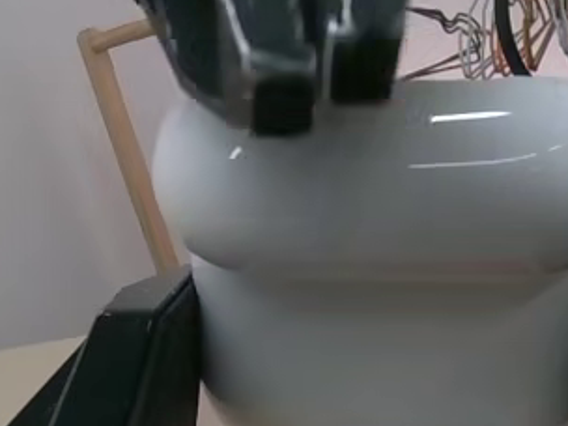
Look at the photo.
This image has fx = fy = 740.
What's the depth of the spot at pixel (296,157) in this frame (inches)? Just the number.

2.8

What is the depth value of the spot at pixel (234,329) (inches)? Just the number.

3.4

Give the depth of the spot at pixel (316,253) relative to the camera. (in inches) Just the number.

2.9

